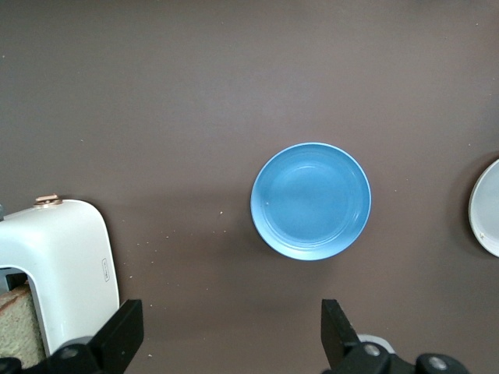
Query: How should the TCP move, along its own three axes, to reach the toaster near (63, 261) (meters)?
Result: It's 0.232 m left, 0.048 m down and 0.216 m forward in the gripper's frame.
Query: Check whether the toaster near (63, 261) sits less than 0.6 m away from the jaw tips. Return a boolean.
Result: True
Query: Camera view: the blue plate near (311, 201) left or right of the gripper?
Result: Right, I think.
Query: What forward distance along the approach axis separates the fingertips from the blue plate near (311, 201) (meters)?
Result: It's 0.353 m.
